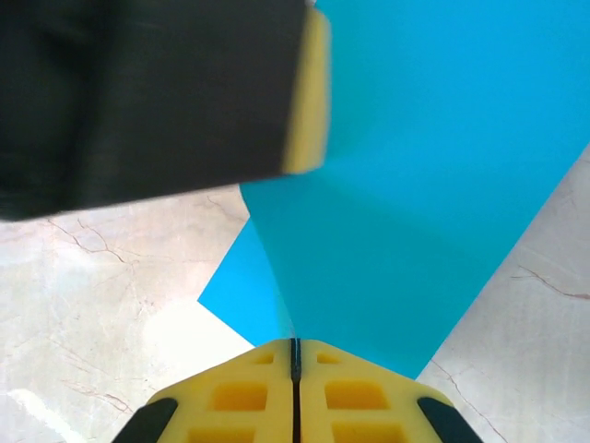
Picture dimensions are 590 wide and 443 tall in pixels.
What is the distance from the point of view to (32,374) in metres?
0.189

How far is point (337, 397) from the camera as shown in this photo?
0.071 m

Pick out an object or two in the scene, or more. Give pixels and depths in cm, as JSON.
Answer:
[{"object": "pale marbled table", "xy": [111, 277], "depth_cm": 18.1}]

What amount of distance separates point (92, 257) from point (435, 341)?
0.546 feet

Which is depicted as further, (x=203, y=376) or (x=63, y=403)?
(x=63, y=403)

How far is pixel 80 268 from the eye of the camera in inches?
7.33

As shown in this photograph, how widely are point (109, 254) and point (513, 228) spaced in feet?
0.595

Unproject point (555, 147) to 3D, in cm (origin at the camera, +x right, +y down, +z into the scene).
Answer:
(9.4, -2.7, 12.7)

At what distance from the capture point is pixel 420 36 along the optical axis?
0.143m

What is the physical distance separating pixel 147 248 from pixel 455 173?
14.2cm

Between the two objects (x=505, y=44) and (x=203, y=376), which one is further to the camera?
(x=505, y=44)

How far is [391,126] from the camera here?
0.145 meters

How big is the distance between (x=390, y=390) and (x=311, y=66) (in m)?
0.064

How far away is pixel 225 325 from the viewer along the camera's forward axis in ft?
0.542

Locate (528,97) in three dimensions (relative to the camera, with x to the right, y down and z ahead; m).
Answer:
(0.086, -0.045, 0.130)

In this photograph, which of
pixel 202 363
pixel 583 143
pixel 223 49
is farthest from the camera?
pixel 202 363

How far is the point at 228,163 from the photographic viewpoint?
6.4 centimetres

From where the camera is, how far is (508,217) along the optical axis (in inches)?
5.15
